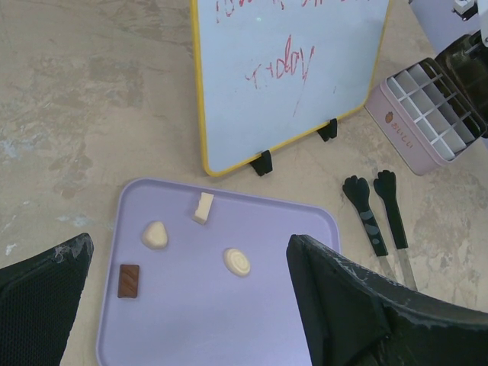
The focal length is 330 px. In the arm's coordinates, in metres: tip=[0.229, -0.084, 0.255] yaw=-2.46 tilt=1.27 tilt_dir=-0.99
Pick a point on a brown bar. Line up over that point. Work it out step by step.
Brown bar: pixel (129, 270)
Going straight down, the gripper lands at: (137, 294)
Error right in the image ≈ -0.012 m
Error up in the image ≈ 0.024 m
Image right, in the arm's axes = (cos(yaw), sin(yaw)) = (cos(-2.46), sin(-2.46)) = (-0.777, -0.630)
Image up, in the arm's axes = (-sin(yaw), cos(yaw)) = (0.630, -0.777)
Move = error right * image right + error up * image up = -0.012 * (-0.777, -0.630) + 0.024 * (0.630, -0.777) = (0.024, -0.011) m
New position = tip + move = (0.229, -0.084) + (0.024, -0.011) = (0.253, -0.095) m
Length of the move = sqrt(0.024^2 + (-0.011)^2) = 0.026 m
Lined up before the move (within 0.02 m)? 0.026 >= 0.02, so no
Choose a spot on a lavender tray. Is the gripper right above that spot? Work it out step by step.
Lavender tray: pixel (207, 316)
Going straight down, the gripper lands at: (137, 294)
Error right in the image ≈ 0.083 m
Error up in the image ≈ -0.021 m
Image right, in the arm's axes = (cos(yaw), sin(yaw)) = (cos(-2.46), sin(-2.46)) = (-0.777, -0.630)
Image up, in the arm's axes = (-sin(yaw), cos(yaw)) = (0.630, -0.777)
Move = error right * image right + error up * image up = 0.083 * (-0.777, -0.630) + (-0.021) * (0.630, -0.777) = (-0.078, -0.036) m
New position = tip + move = (0.229, -0.084) + (-0.078, -0.036) = (0.151, -0.120) m
Length of the move = sqrt((-0.078)^2 + (-0.036)^2) = 0.086 m
Lined up (within 0.02 m)? 0.086 >= 0.02, so no
